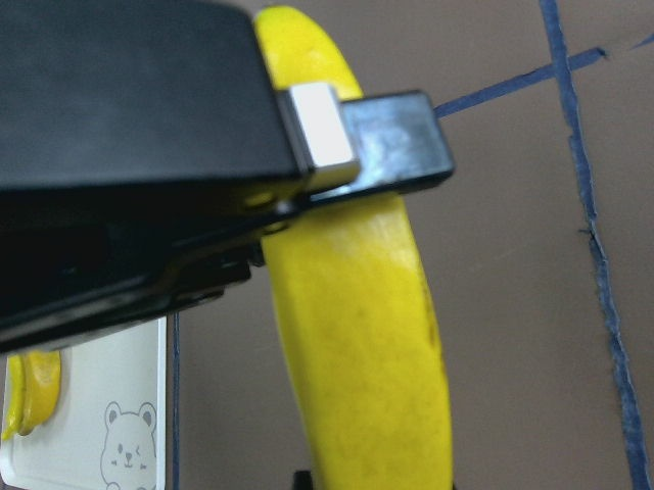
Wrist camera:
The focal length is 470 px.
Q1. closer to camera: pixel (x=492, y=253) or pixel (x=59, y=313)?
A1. pixel (x=59, y=313)

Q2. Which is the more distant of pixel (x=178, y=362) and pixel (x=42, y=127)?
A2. pixel (x=178, y=362)

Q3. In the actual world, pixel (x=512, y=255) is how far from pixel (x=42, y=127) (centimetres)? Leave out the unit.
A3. 29.8

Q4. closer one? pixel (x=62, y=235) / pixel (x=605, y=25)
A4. pixel (x=62, y=235)

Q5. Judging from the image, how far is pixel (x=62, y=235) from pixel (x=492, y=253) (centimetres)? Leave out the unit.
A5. 28.2

